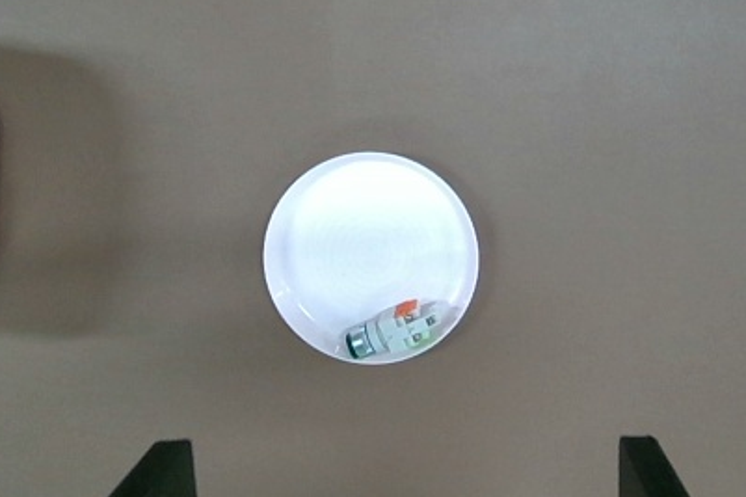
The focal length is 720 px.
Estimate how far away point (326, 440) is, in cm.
65.3
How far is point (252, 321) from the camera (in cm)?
64.3
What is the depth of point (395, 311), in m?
0.625
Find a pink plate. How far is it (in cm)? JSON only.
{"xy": [373, 255], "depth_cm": 63.0}
